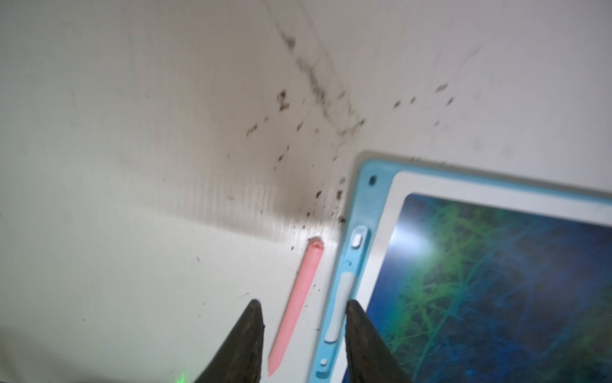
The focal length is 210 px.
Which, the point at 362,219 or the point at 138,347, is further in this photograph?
the point at 138,347

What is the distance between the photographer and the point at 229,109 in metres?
0.096

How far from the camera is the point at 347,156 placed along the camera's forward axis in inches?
4.00

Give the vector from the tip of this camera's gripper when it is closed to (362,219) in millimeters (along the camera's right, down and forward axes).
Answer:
(29, -36, 13)

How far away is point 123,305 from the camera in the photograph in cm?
14.5

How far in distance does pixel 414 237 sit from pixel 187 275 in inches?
5.30

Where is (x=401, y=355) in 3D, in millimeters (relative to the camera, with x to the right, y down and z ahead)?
(66, 105, 145)

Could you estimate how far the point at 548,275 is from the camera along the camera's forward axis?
116 millimetres

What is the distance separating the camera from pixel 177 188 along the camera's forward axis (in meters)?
0.112

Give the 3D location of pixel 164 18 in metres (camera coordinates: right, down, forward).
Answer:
(-0.056, -0.064, 0.085)

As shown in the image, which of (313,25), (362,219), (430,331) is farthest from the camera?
(430,331)

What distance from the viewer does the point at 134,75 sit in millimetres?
93

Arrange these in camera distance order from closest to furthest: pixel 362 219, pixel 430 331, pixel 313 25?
1. pixel 313 25
2. pixel 362 219
3. pixel 430 331

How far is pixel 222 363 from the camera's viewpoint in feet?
0.203

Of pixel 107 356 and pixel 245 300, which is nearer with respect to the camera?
pixel 245 300

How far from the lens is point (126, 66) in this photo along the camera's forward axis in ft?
0.301

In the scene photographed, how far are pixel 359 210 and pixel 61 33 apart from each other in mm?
147

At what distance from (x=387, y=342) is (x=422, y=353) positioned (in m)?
0.026

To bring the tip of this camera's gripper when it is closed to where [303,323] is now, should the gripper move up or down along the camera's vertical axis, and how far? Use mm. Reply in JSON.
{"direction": "down", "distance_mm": 33}

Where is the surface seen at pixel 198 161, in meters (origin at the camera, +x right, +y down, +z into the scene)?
(-0.053, -0.013, 0.106)

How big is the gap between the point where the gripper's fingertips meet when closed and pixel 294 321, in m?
0.055

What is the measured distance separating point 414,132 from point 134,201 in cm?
14.6

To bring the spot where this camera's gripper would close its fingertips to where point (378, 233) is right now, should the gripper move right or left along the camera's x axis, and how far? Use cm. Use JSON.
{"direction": "right", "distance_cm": 3.8}

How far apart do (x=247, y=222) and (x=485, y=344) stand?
0.168 metres

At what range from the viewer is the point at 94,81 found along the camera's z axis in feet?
0.310

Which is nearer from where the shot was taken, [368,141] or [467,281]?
[368,141]

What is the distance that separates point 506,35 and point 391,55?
0.043 meters
